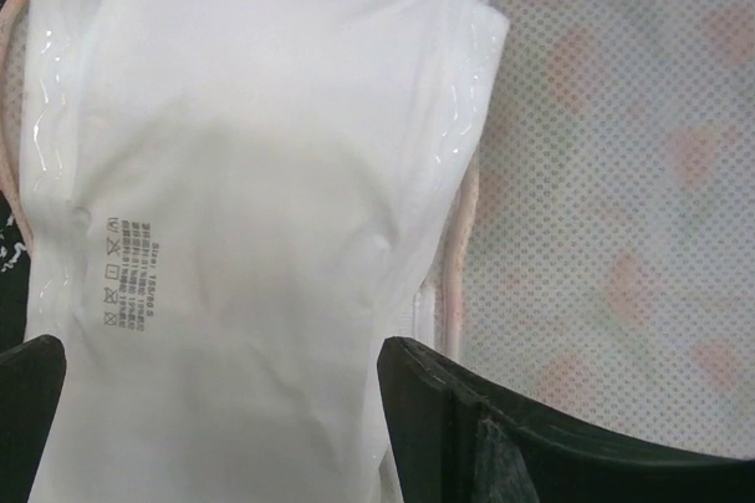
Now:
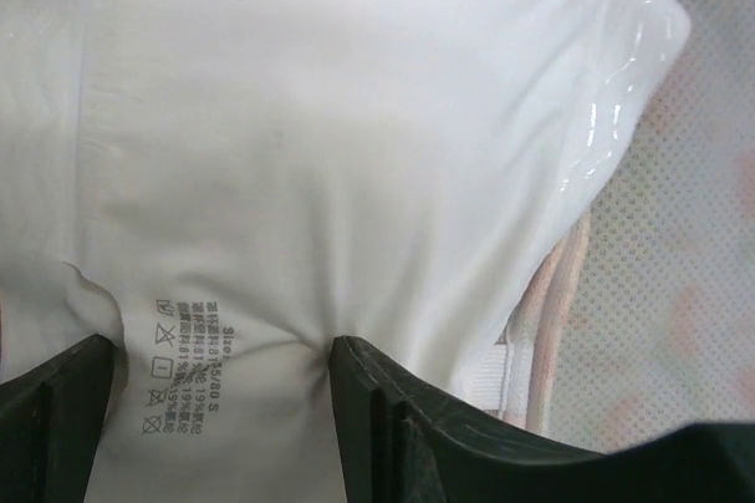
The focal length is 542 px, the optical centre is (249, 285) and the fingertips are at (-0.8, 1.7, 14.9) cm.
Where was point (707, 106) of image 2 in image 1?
[628, 87]
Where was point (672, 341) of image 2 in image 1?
[614, 306]
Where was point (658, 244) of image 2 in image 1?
[588, 212]
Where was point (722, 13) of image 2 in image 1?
[634, 6]
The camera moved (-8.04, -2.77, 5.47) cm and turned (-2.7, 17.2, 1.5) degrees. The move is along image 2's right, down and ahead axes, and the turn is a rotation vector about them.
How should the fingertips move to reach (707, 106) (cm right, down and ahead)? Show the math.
Same point in image 1: (628, 87)
Lens distortion: small
Corrected for the turn = (628, 87) rotated by (2.7, -17.2, -1.5) degrees = (422, 81)
Shift in x = 422 - 707 = -285 px
Pixels from centre = 422 - 249 = 173 px
Depth = (focal length * move right - pixels from centre * move ahead) / shift = (542 * (-8.04) - 173 * 5.47) / (-285) = (-4357.68 - 946.31) / (-285) = -5303.99 / (-285) = 18.6 cm
Right of the camera: about 16.0 cm
Down from the camera: about -6.2 cm
From the fingertips = (right, down, depth) - fingertips = (16.0, -6.2, 18.6) - (-0.8, 1.7, 14.9) = (16.8, -7.9, 3.7) cm
Is that point where the fingertips would close? no
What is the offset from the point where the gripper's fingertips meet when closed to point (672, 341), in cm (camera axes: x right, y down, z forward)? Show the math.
Same point in image 1: (614, 306)
Lens distortion: small
Corrected for the turn = (614, 306) rotated by (2.7, -17.2, -1.5) degrees = (412, 273)
Shift in x = 412 - 672 = -260 px
Pixels from centre = 412 - 249 = 163 px
Depth = (focal length * move right - pixels from centre * move ahead) / shift = (542 * (-8.04) - 163 * 5.47) / (-260) = (-4357.68 - 891.61) / (-260) = -5249.29 / (-260) = 20.2 cm
Right of the camera: about 16.0 cm
Down from the camera: about 2.1 cm
From the fingertips = (right, down, depth) - fingertips = (16.0, 2.1, 20.2) - (-0.8, 1.7, 14.9) = (16.8, 0.4, 5.3) cm
Is that point where the fingertips would close? no
